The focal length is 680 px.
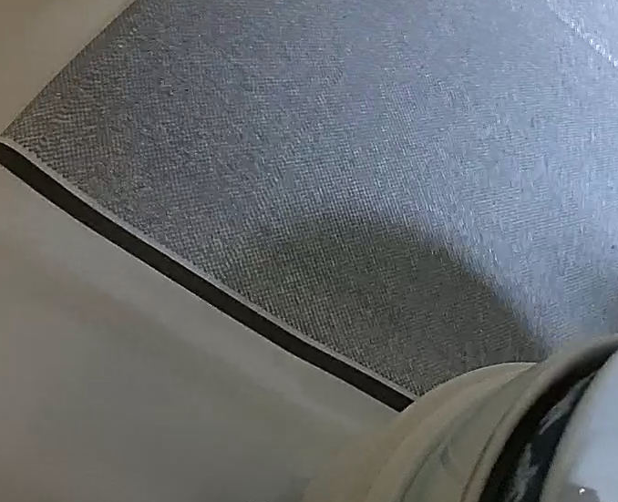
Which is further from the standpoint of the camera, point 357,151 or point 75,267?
point 357,151

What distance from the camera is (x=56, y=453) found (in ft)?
0.446

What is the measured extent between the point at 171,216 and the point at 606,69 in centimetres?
19.4

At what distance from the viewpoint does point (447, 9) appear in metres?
0.229

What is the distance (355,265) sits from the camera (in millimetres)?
183

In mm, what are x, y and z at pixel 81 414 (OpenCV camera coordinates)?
(-51, 34, 141)

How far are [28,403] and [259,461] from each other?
0.055 metres

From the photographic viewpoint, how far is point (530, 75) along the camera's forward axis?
0.776 ft

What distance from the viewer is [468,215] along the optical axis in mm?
205

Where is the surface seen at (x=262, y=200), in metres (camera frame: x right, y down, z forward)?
(-0.012, -0.013, 0.178)

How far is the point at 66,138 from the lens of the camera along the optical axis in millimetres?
163

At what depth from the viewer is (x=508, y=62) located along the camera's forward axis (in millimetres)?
234

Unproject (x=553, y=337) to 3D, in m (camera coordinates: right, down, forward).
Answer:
(0.078, 0.027, 0.205)

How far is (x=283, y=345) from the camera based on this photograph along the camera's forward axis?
166 mm

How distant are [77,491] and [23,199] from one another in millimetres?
68

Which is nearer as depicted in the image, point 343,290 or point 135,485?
point 135,485

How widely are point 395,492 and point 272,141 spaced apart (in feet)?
0.344

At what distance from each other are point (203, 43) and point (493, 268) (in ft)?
0.361

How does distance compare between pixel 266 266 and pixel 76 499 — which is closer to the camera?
pixel 76 499

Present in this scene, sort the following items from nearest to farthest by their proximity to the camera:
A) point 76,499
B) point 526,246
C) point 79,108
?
point 76,499 < point 79,108 < point 526,246

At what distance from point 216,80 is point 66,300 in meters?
0.073

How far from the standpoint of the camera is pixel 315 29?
20.2 centimetres

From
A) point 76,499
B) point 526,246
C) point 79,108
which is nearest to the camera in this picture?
point 76,499
